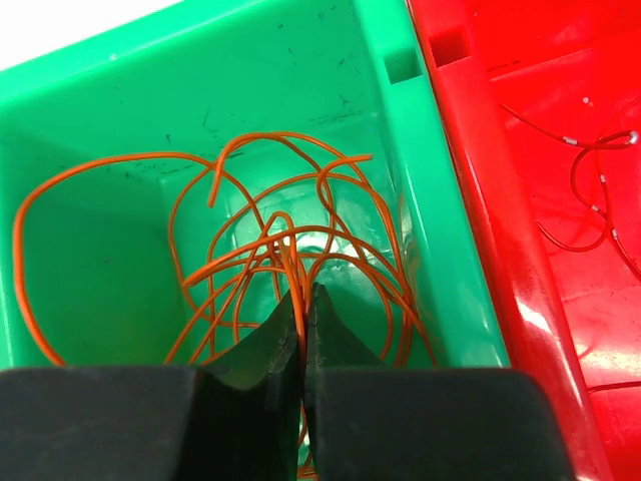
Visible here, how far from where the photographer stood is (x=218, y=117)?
0.130 metres

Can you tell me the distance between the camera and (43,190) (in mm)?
112

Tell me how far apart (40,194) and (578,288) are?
0.174 meters

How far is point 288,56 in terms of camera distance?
0.110m

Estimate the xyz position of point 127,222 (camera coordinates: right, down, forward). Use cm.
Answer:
(-7.1, -0.7, 14.3)

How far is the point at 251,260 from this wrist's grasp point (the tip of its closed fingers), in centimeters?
2.7

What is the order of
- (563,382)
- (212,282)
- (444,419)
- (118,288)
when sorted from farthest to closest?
1. (212,282)
2. (118,288)
3. (563,382)
4. (444,419)

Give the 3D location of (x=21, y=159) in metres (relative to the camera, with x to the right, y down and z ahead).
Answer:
(-0.084, -0.023, 0.109)

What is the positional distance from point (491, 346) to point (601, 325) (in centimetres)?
9.0

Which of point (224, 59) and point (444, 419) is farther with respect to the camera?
point (224, 59)

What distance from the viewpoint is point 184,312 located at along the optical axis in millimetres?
166

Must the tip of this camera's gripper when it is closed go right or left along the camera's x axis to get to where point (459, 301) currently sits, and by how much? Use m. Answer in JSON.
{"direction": "right", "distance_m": 0.032}

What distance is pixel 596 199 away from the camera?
0.451 feet

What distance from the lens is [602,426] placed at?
5.14 inches

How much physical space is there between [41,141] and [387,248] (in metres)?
0.117

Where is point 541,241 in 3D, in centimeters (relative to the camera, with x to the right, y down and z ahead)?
(4.2, 0.0, 7.5)

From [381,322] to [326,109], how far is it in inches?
3.19

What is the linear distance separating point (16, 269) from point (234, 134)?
7.9 cm

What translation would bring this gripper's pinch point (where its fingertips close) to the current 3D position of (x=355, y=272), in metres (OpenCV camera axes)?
(0.018, -0.008, 0.005)

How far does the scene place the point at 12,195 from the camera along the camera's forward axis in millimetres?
105

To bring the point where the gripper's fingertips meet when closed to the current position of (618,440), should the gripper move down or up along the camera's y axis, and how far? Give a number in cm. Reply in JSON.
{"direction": "down", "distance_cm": 4.6}

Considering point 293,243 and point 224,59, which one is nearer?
point 224,59

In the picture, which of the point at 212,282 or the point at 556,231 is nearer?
the point at 556,231

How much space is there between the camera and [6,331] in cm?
9.9

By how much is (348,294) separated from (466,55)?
0.314 ft

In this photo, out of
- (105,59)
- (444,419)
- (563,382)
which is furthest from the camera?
(105,59)

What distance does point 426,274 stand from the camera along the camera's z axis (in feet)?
0.264
